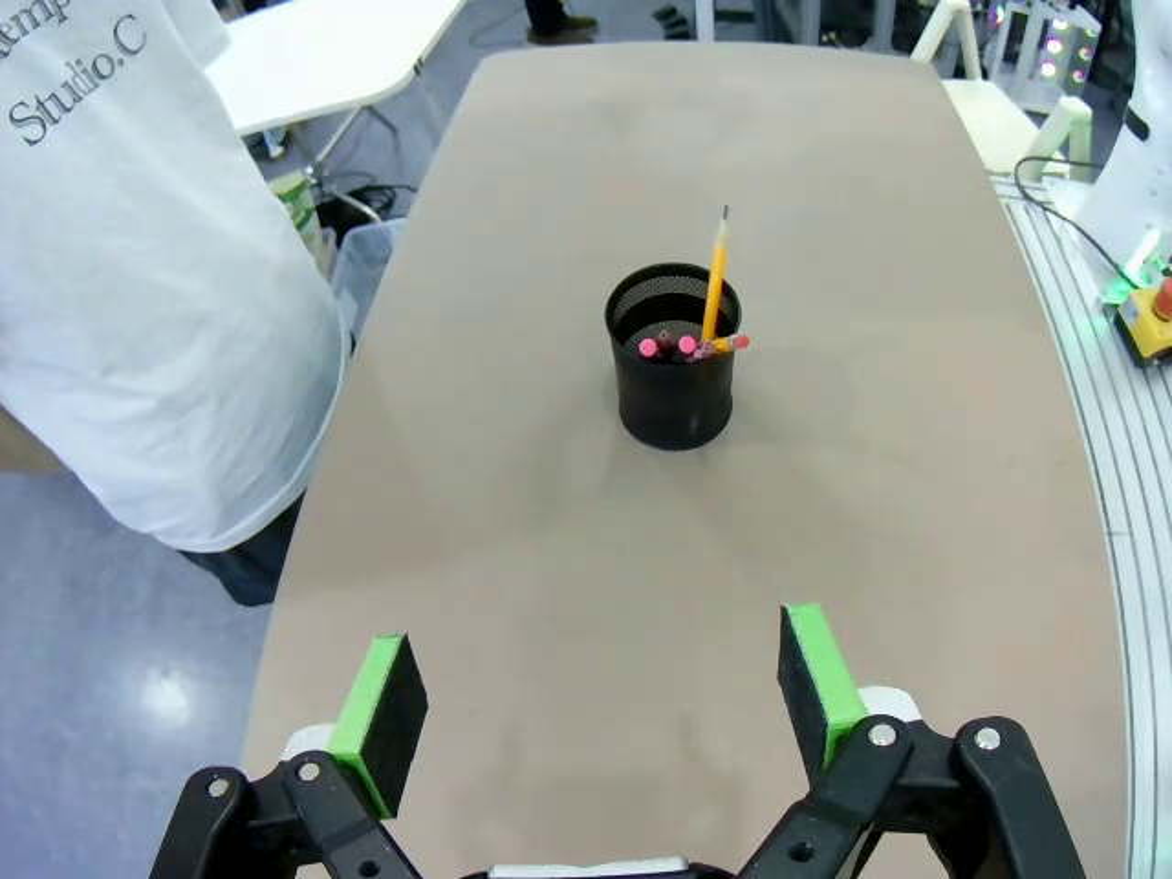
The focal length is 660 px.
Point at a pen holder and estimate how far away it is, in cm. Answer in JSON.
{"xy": [676, 379], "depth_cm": 38.3}
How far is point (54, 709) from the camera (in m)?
1.394
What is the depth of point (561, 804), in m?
0.354
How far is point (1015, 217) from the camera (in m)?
0.712
